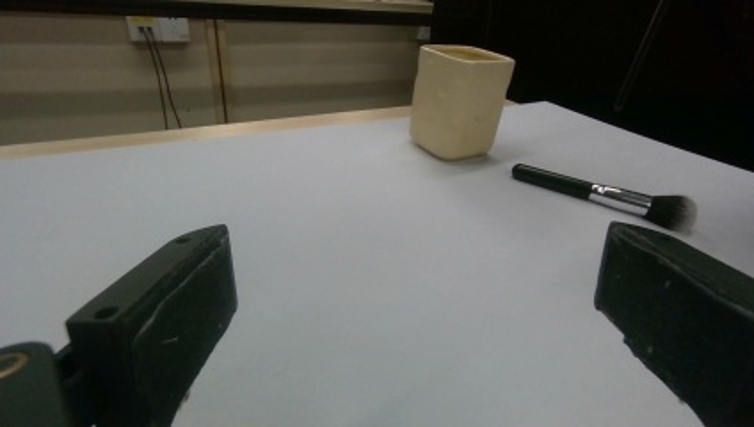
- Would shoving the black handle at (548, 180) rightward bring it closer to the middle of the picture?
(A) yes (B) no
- B
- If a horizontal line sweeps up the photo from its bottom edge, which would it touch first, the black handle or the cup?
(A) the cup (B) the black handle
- B
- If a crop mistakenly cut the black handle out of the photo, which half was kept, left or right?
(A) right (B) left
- B
